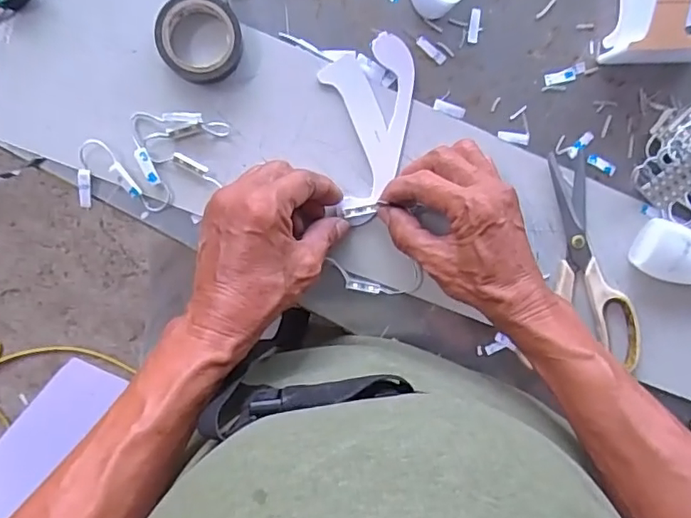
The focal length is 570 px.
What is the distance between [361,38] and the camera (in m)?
0.423

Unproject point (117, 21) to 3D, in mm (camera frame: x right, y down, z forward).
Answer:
(-156, -162, 393)

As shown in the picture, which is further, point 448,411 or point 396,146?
point 396,146

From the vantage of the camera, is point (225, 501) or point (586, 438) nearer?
point (225, 501)

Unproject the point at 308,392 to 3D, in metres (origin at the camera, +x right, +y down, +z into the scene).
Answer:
(-0.019, 0.070, 0.300)

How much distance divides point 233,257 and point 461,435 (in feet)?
0.564

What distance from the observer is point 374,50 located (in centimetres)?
42.3

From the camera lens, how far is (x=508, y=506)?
0.785 feet

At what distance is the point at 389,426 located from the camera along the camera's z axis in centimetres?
26.7

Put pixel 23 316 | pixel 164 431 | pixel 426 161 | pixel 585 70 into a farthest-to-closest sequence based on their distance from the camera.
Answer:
pixel 23 316 > pixel 585 70 > pixel 426 161 > pixel 164 431

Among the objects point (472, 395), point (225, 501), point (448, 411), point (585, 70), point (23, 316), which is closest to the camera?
point (225, 501)

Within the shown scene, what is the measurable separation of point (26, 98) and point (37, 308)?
34.26 inches

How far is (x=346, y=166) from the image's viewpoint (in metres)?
0.431

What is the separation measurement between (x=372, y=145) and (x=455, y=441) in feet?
0.789

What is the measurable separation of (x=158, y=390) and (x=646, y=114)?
0.420 metres

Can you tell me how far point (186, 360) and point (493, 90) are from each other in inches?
11.84

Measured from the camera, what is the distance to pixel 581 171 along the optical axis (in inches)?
17.54

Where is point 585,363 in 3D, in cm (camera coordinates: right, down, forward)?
(15.1, 6.6, 35.5)

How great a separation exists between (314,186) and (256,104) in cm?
8.5

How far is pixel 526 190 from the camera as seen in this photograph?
451 mm

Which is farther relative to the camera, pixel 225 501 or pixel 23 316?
pixel 23 316

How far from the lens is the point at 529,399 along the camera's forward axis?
1.360 feet

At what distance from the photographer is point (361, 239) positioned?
43.7 centimetres
